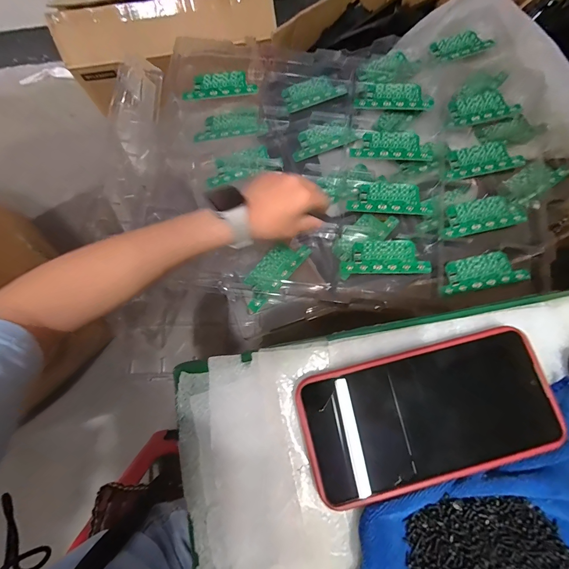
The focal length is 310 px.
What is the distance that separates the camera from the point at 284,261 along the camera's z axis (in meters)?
0.51

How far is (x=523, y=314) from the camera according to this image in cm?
22.2

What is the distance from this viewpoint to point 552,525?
193 millimetres

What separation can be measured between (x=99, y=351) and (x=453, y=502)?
1017mm

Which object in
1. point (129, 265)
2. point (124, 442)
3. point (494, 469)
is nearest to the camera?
point (494, 469)

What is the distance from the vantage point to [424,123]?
545 millimetres

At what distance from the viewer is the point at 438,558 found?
182 millimetres

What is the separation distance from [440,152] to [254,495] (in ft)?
1.89

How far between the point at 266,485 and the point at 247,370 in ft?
0.23

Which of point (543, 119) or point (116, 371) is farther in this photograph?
point (116, 371)

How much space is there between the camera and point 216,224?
0.33 meters

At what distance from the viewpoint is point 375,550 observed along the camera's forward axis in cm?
17.4

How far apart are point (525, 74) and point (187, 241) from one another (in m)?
0.68

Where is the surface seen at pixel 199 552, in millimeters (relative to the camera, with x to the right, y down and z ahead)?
(-54, 170, 194)

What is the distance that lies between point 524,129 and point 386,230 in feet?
1.03

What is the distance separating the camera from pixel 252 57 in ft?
1.88

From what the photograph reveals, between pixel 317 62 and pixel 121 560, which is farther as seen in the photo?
pixel 317 62

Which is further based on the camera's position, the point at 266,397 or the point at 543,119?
the point at 543,119

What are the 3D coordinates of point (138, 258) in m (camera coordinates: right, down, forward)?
(-0.143, -0.026, 0.299)

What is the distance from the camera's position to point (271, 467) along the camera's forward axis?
19.5 cm

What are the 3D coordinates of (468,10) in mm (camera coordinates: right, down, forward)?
(367, -545, 608)

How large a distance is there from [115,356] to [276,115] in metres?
0.83

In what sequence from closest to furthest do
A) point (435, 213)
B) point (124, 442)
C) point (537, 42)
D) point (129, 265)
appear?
point (129, 265) < point (435, 213) < point (537, 42) < point (124, 442)
